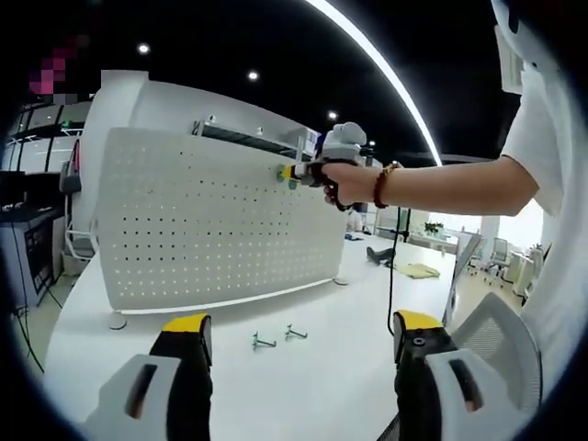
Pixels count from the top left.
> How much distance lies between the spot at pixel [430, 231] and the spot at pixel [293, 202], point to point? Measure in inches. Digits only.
154.7
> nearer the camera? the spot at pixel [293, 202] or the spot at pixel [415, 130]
spot at pixel [293, 202]
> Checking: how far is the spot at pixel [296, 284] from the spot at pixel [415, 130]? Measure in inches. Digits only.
173.9
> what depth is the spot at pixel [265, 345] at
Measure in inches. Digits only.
12.1
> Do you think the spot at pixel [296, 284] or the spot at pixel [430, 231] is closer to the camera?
spot at pixel [296, 284]
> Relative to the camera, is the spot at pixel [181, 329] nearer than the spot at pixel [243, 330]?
yes
